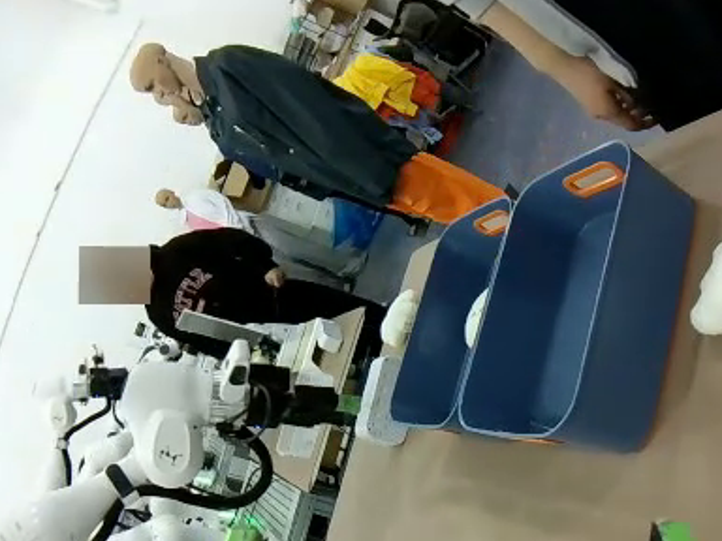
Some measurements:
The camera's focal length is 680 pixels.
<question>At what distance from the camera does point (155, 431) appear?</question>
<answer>about 0.842m</answer>
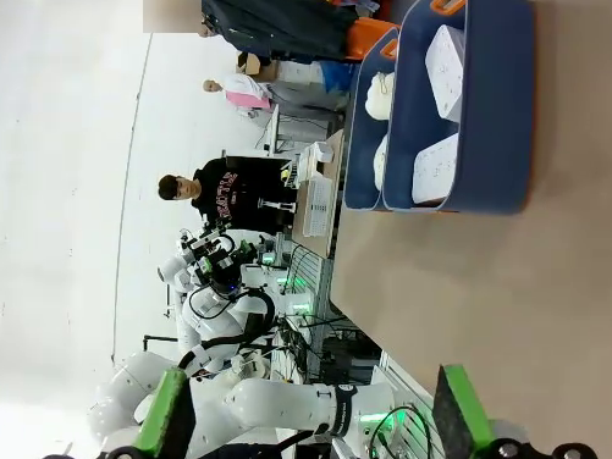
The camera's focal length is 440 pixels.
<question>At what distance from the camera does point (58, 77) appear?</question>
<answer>about 4.486m</answer>
